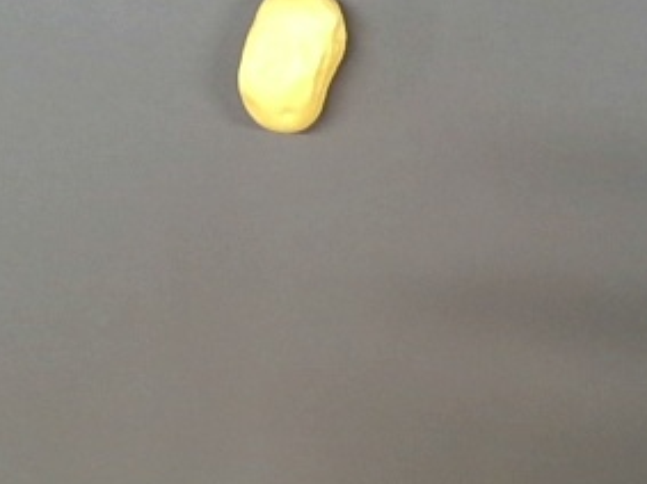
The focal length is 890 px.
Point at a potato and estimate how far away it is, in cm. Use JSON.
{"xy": [296, 60], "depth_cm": 55.5}
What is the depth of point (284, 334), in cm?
66.0
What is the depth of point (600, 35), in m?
0.58
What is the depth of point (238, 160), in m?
0.62
